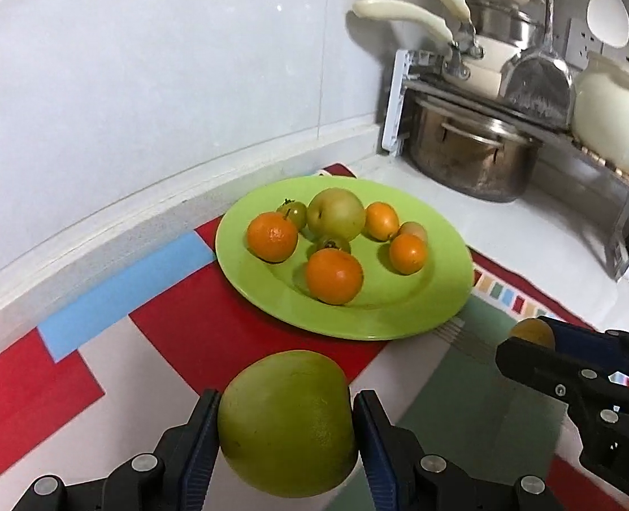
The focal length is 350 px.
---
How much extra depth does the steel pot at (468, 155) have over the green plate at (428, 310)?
~16.3 cm
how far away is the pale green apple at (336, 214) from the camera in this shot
~28.0 cm
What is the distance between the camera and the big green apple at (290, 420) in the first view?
~8.6 cm
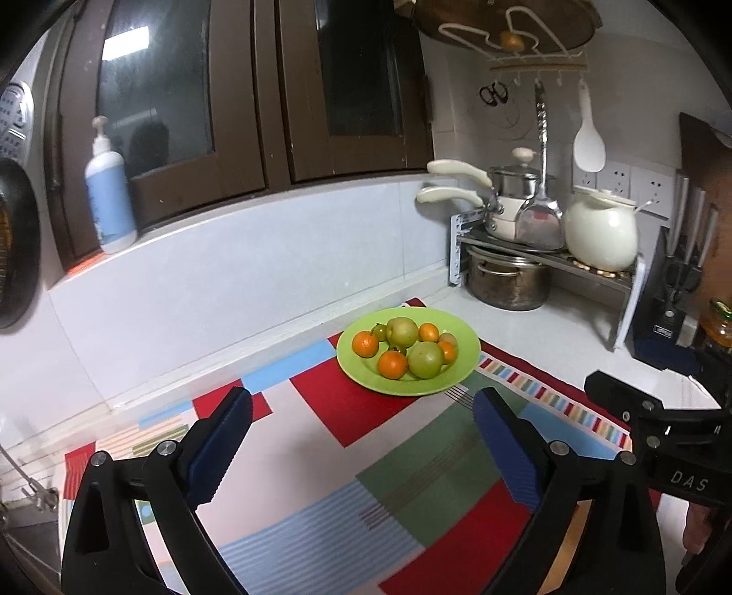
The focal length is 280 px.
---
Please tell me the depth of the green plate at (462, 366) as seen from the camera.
~37.1 cm
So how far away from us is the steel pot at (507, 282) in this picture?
~48.5 cm
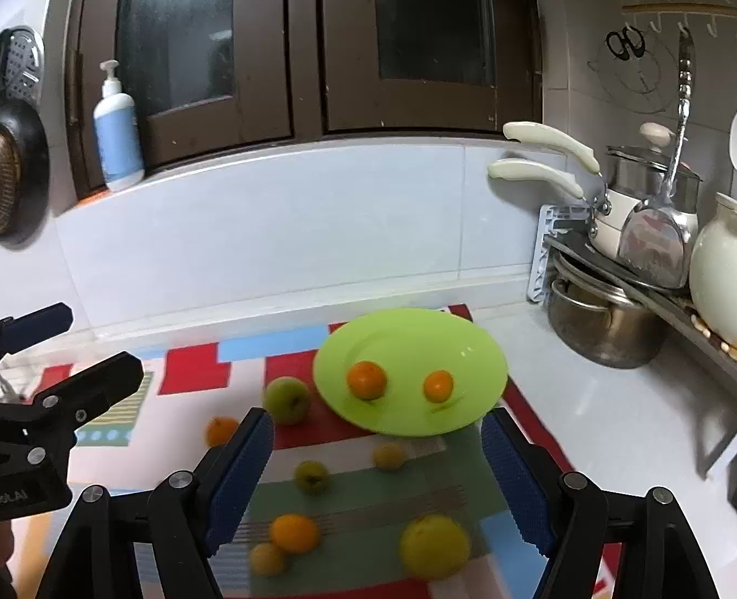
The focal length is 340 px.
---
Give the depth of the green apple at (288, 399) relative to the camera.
~30.7 cm
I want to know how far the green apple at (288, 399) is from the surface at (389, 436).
~10.5 cm
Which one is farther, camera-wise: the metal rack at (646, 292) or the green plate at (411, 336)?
The green plate
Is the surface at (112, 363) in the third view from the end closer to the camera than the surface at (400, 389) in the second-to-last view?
Yes
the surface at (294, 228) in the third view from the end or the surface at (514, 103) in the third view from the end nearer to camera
The surface at (294, 228) in the third view from the end
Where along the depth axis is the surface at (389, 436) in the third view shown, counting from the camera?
~30.7 cm
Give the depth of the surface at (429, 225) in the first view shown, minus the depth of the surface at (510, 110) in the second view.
-9.8 cm
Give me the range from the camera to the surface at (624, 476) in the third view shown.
~22.1 cm
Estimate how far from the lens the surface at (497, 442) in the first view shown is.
~17.4 cm
